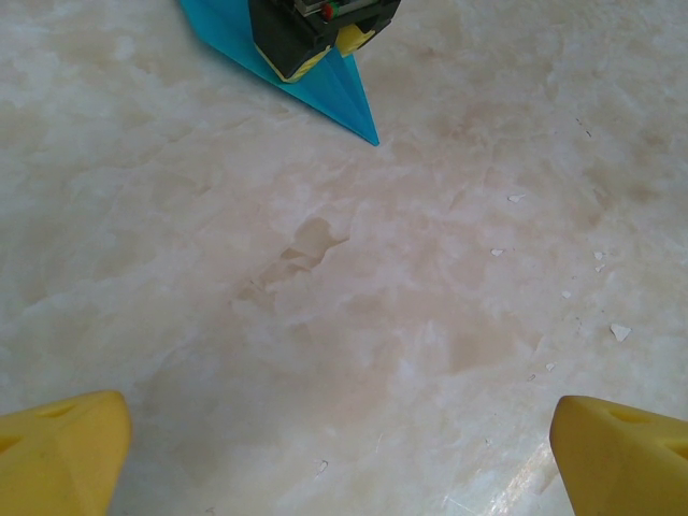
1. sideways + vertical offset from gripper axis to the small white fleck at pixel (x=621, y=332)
19.1 centimeters to the right, then 9.6 centimeters down
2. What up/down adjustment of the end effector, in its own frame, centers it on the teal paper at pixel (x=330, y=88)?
5.1 centimeters up
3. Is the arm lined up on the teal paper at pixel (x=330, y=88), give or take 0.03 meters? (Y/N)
N
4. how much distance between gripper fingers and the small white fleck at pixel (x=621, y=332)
27.1 centimeters
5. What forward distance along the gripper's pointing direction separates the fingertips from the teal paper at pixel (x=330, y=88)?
25.7 centimeters
